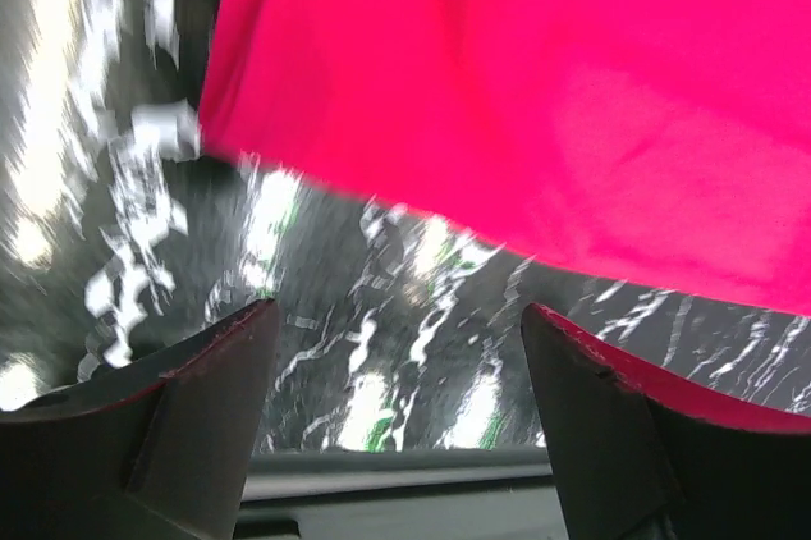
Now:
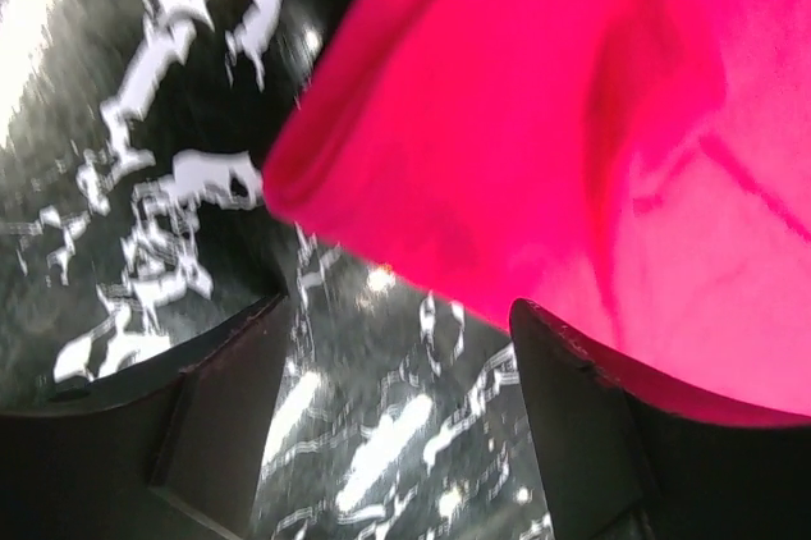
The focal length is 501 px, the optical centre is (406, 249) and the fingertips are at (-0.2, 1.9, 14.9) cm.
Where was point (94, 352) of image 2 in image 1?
[113, 287]
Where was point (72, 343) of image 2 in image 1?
[93, 280]
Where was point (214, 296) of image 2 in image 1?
[191, 229]
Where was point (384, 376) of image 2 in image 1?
[352, 283]
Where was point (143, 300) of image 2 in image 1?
[139, 241]
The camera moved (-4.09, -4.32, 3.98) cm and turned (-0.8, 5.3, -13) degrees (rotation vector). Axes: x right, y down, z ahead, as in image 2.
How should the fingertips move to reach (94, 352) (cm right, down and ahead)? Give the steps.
Match in image 1: (113, 287)
Lens distortion: small
Without the rotation = (113, 287) rotated by (0.8, -5.3, 13) degrees = (47, 206)
Shift in y = 206 − 352 = -146 px
Pixels from centre = 206 − 249 = -43 px
Depth = (focal length × move down − pixels from centre × move ahead) ÷ shift = (501 × (-4.32) − (-43) × 3.98) ÷ (-146) = (-2164.32 − (-171.14)) ÷ (-146) = -1993.18 ÷ (-146) = 13.7 cm
Right of the camera = (x − centre x) × depth ÷ focal length = (94 − 406) × 13.7 ÷ 501 = -8.5 cm
Down from the camera = (y − centre y) × depth ÷ focal length = (352 − 249) × 13.7 ÷ 501 = 2.8 cm
From the fingertips = (right, down, depth) − fingertips = (-8.5, 2.8, 13.7) − (-0.2, 1.9, 14.9) = (-8.3, 0.9, -1.2) cm
Would the fingertips close on that exact spot? no
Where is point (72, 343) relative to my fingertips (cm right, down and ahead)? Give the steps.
Match in image 1: (93, 280)
Lens distortion: small
Without the rotation = (93, 280) rotated by (0.8, -5.3, 13) degrees = (27, 193)
Shift in y = 193 − 343 = -150 px
Pixels from centre = 193 − 249 = -56 px
Depth = (focal length × move down − pixels from centre × move ahead) ÷ shift = (501 × (-4.32) − (-56) × 3.98) ÷ (-150) = (-2164.32 − (-222.88)) ÷ (-150) = -1941.44 ÷ (-150) = 12.9 cm
Right of the camera = (x − centre x) × depth ÷ focal length = (72 − 406) × 12.9 ÷ 501 = -8.6 cm
Down from the camera = (y − centre y) × depth ÷ focal length = (343 − 249) × 12.9 ÷ 501 = 2.4 cm
From the fingertips = (right, down, depth) − fingertips = (-8.6, 2.4, 12.9) − (-0.2, 1.9, 14.9) = (-8.4, 0.5, -2.0) cm
Would the fingertips close on that exact spot? no
